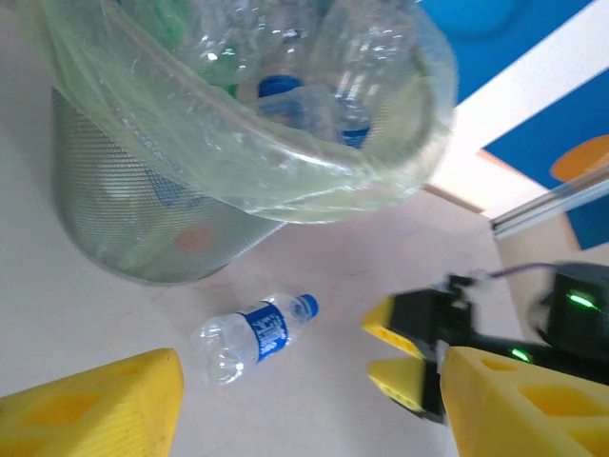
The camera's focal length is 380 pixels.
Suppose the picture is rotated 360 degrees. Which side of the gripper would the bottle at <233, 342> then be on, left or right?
left
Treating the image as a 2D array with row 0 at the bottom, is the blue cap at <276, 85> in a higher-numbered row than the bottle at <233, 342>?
yes
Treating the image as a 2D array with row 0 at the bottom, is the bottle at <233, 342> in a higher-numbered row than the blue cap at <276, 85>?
no
